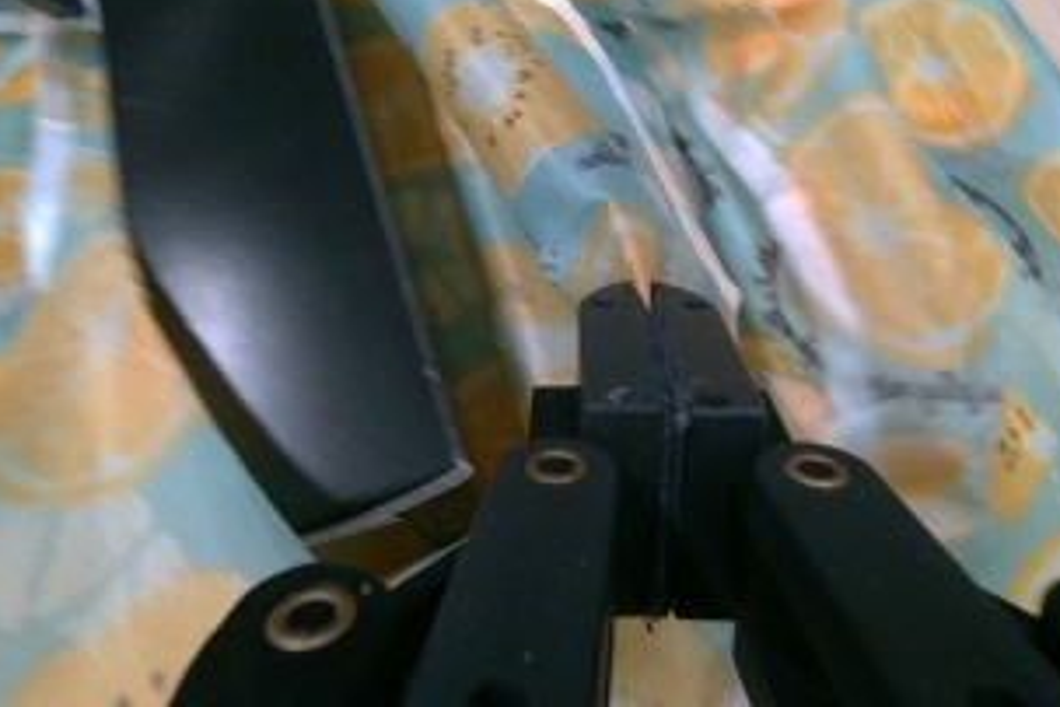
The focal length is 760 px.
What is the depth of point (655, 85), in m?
0.223
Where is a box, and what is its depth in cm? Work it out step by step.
Pixel: (260, 197)
Opposite edges: (134, 253), (375, 179)
Span in the image = √((375 - 134)² + (253 - 179)²) = 252 px
True span ≈ 4.8 cm
Depth = focal length × true span / span in the image = 760 × 4.8 / 252 = 14.5 cm
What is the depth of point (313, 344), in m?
0.137
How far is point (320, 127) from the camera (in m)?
0.156
